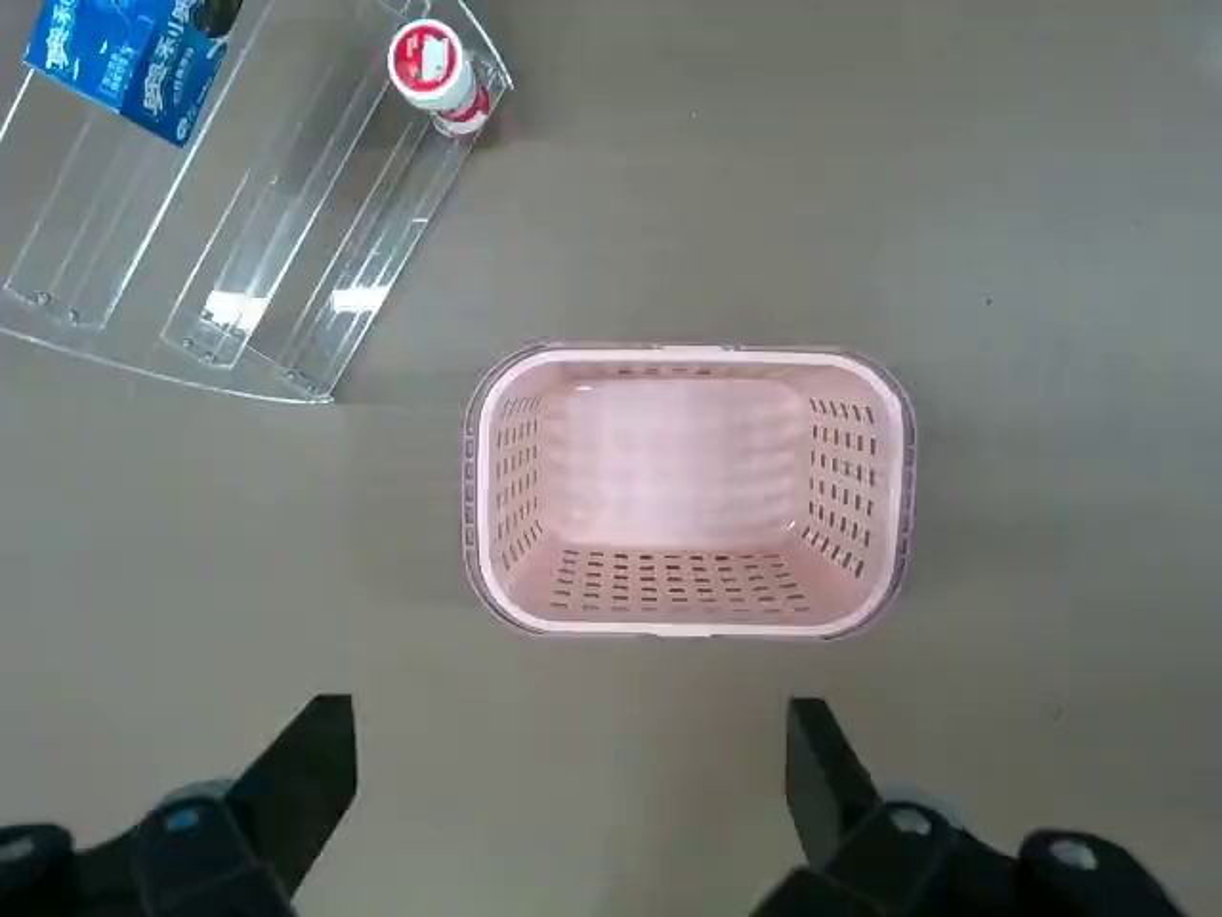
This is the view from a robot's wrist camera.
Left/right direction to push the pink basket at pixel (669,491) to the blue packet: left.
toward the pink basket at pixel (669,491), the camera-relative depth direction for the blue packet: farther
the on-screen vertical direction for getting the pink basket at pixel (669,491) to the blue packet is up
